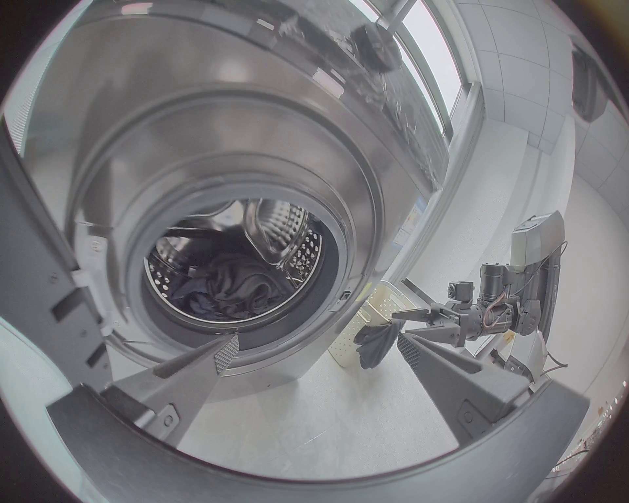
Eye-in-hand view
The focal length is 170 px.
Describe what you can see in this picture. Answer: A front-loading washing machine stands open with dark clothes inside, while another robot arm on the right holds a dark cloth near a pale yellow basket.
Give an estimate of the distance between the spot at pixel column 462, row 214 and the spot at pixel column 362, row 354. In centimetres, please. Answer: 228.2 cm
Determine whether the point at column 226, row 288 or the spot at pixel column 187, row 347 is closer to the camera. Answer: the spot at pixel column 187, row 347
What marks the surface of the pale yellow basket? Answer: Rows of small holes
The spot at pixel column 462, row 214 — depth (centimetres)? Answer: 174.9 cm
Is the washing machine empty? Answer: No, there is dark fabric inside it.
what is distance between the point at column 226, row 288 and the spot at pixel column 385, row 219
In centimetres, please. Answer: 34.2 cm
